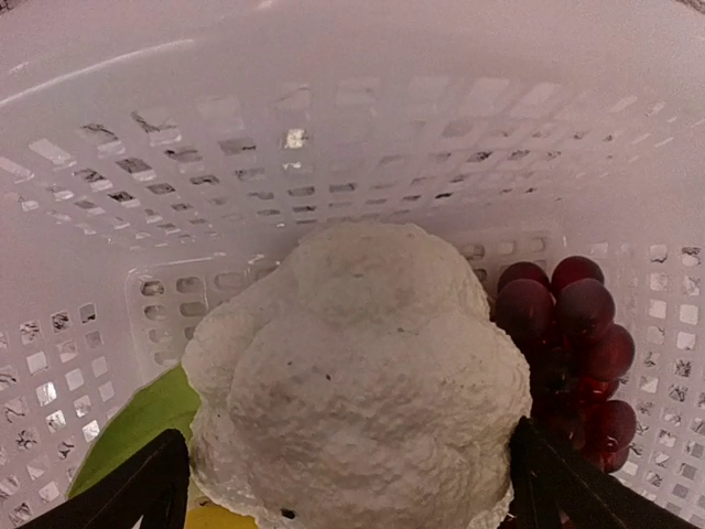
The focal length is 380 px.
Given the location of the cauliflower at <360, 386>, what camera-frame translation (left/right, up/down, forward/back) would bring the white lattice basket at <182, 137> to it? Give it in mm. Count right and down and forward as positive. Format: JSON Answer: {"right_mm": 30, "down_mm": 46, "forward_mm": 18}
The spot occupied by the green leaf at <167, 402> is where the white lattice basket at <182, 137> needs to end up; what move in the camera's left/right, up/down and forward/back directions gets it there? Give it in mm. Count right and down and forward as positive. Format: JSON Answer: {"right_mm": -25, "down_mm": 62, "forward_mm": 42}
